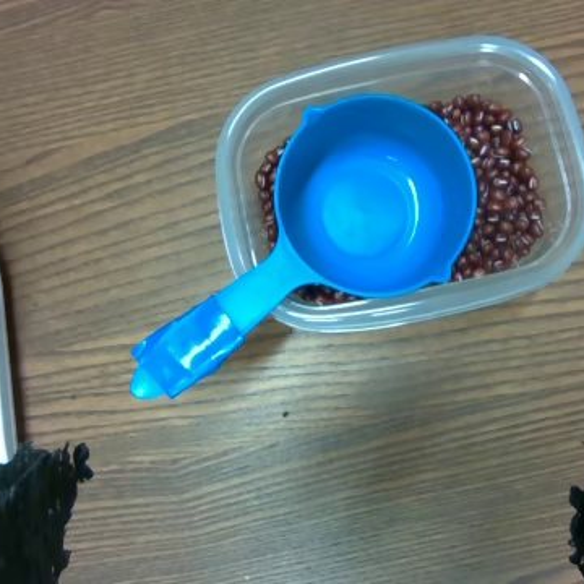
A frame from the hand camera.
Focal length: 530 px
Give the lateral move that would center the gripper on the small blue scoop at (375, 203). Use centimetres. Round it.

2 cm to the right

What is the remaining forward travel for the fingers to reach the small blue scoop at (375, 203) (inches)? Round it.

7 in

